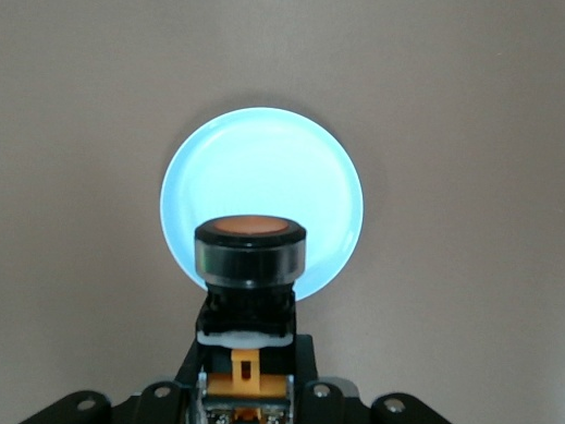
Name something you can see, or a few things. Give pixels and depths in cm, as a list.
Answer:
- orange switch (250,275): 12.1 cm
- blue plate (262,182): 39.7 cm

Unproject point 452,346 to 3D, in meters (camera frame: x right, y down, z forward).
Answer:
(0.178, 0.140, 0.440)

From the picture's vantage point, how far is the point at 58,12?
1.204 feet

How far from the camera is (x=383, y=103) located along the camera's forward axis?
389mm

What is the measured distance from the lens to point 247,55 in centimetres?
37.8

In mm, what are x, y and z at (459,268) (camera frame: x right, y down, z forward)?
(178, 57, 423)

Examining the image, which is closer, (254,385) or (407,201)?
(254,385)

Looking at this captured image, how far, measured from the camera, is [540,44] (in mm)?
382

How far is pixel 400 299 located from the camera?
1.405 feet

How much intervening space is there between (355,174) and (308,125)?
0.061 meters

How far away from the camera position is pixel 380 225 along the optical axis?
1.352ft

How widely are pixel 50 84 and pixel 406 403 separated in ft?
1.308

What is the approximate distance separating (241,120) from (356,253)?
170mm

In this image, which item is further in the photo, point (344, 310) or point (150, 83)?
point (344, 310)

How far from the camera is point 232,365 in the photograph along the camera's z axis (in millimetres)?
125

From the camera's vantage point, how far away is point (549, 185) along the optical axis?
408mm

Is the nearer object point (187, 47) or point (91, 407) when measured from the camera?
point (91, 407)

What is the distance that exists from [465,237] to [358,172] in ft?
0.412
